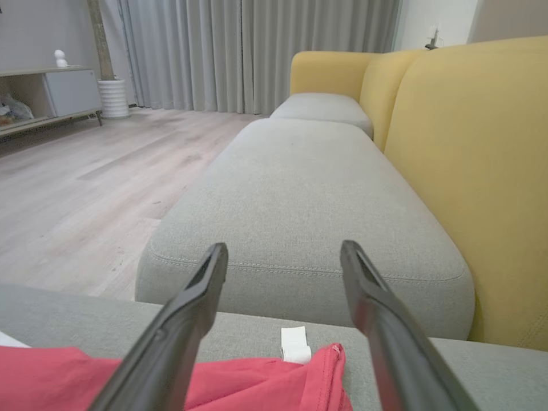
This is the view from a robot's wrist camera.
Please tell me the depth of the small white tag located at 294,345 as seen from the camera.
Options: 256 mm | 37 mm | 71 mm | 135 mm
256 mm
which one is more distant point 325,278 or point 222,16
Options: point 222,16 | point 325,278
point 222,16
what is distance of point 432,179 to the camera
Options: 345 mm | 704 mm
704 mm
Point 248,250 is how far from the camera?
Options: 240 mm | 74 mm | 133 mm | 433 mm
433 mm
